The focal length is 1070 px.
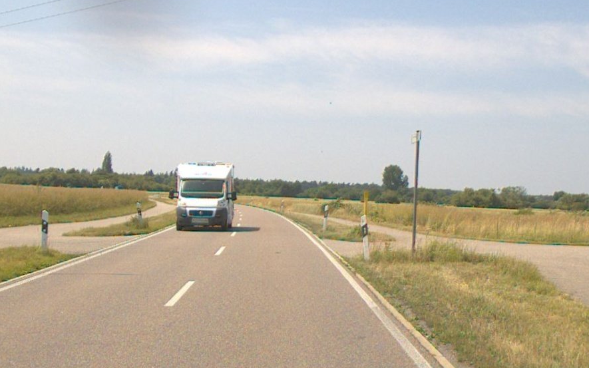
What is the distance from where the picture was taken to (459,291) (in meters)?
17.3

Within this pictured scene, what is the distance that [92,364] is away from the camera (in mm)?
9637

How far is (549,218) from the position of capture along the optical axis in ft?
183

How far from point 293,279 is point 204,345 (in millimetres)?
8310

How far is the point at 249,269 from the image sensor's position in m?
21.5

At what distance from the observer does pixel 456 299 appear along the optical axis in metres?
16.1

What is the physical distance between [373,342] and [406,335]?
2.18 feet

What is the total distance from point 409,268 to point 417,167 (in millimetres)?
3530

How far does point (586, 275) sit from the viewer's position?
76.0ft

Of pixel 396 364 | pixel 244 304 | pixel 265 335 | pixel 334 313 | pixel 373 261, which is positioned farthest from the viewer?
pixel 373 261

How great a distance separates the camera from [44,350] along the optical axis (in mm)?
10357

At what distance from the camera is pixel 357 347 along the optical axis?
10.7 meters

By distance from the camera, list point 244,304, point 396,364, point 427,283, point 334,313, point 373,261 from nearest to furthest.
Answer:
point 396,364 → point 334,313 → point 244,304 → point 427,283 → point 373,261

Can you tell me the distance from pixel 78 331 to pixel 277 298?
14.4 feet

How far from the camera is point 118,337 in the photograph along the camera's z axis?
37.0 feet

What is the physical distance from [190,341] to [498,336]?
3442 mm

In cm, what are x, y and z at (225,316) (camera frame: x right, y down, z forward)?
(-85, 158, 1347)

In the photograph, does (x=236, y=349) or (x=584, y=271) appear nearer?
(x=236, y=349)

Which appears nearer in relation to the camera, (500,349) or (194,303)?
(500,349)

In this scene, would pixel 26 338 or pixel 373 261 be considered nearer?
pixel 26 338

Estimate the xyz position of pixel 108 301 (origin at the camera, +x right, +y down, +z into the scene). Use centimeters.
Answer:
(-261, 156, 1508)

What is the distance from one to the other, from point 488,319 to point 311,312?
231 centimetres

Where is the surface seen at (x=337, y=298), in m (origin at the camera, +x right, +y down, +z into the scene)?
(0.64, 1.60, 15.76)
